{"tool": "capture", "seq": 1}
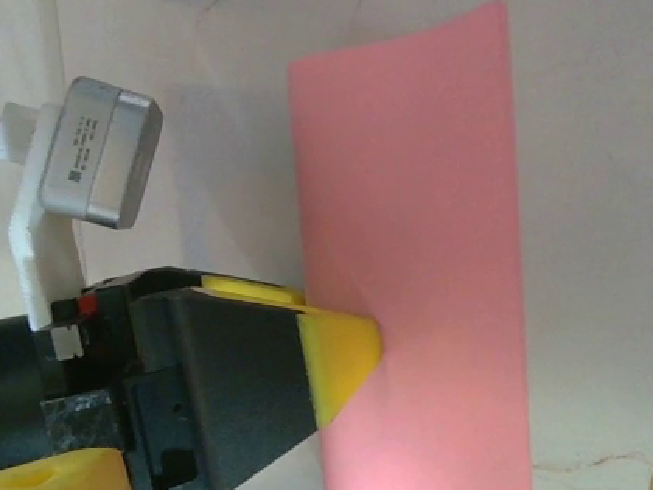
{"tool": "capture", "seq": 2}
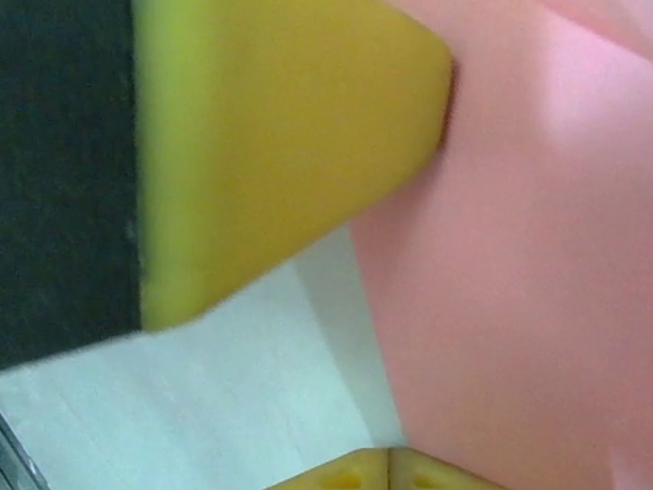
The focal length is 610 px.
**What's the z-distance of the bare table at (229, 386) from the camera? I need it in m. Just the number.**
0.123

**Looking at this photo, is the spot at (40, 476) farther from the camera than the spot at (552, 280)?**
Yes.

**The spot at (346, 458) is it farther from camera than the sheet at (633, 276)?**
Yes.

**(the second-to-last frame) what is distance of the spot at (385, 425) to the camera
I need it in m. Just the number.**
0.225

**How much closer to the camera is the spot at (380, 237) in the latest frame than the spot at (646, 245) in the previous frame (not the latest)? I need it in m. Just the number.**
0.045

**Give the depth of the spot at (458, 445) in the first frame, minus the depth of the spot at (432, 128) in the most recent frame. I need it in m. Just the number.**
0.123

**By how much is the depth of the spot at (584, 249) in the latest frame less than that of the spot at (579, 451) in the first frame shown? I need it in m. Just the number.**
0.086

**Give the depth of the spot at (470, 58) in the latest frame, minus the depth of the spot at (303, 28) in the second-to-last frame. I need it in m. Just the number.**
-0.179

